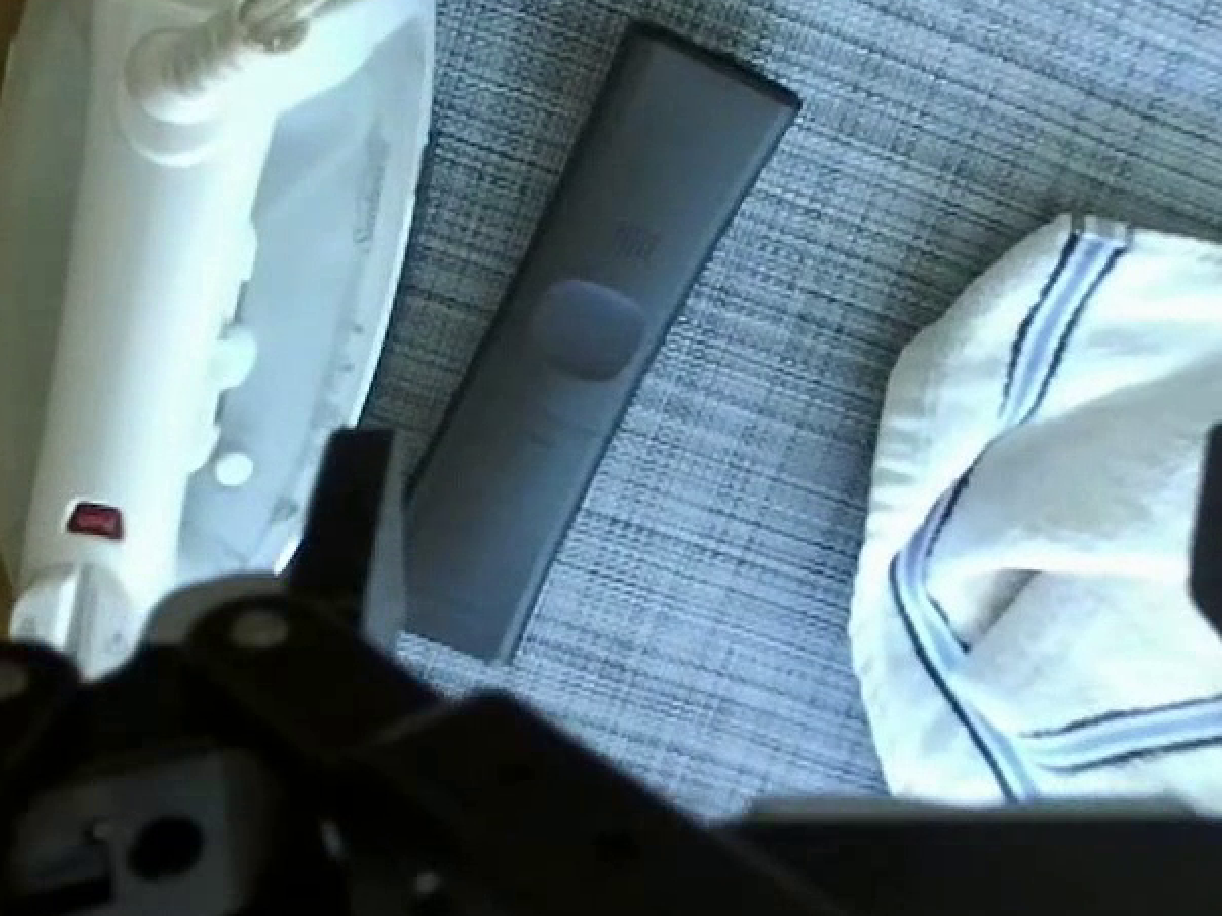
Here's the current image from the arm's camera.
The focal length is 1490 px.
Q1. Reading this photo left to right like a line of text, which comes first, the white iron or the dark grey remote-like bar?
A1. the white iron

Q2. To switch this shot from landscape to portrait, suppose you rotate it a quarter turn to the left, counterclockwise. Would the dark grey remote-like bar then sit below or above the white iron?
A2. above

